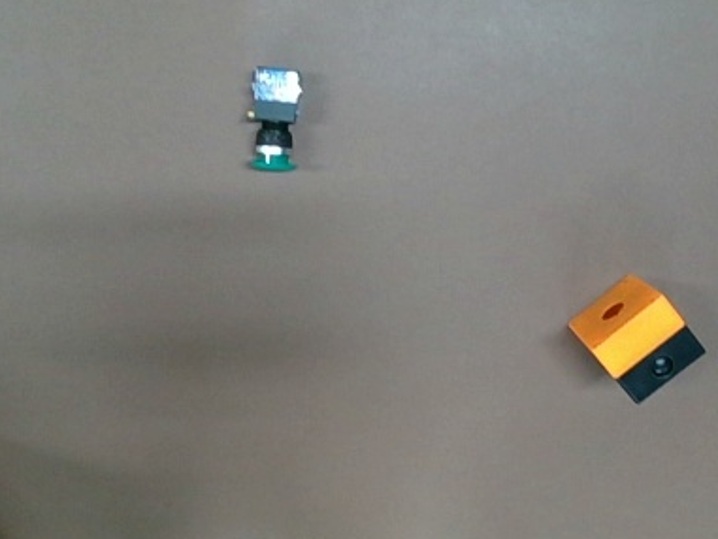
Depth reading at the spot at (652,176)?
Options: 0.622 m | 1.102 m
0.622 m

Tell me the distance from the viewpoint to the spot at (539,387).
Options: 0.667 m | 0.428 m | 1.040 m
0.667 m

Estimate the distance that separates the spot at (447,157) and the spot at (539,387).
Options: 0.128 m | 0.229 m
0.229 m

